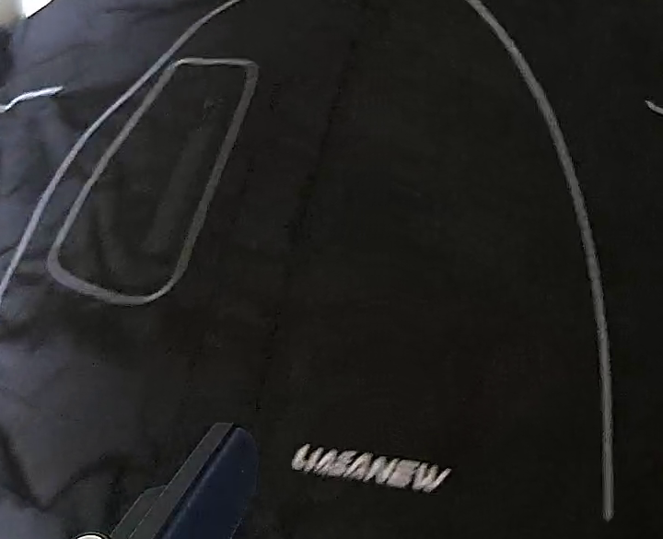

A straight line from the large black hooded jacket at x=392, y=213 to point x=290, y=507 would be 13.7 cm long.
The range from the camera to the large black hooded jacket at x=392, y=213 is 25.7 cm.
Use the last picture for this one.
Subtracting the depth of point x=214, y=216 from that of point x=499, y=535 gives -9.4 cm.
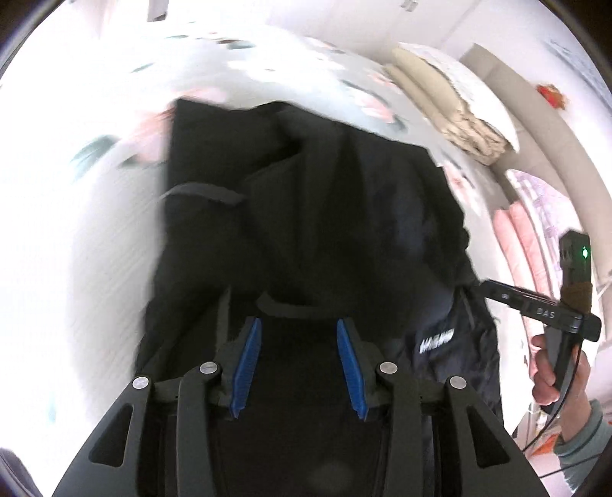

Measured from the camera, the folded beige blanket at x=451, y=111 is 61.0 cm away.
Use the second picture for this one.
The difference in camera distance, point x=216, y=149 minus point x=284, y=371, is 2.8 cm.
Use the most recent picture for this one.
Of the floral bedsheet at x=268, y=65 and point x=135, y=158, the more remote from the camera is the floral bedsheet at x=268, y=65.
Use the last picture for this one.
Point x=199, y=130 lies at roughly 20.9 cm from the camera.
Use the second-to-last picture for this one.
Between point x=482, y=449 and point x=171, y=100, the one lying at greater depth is point x=171, y=100.
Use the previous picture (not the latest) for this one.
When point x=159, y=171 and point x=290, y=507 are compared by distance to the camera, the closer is point x=290, y=507.
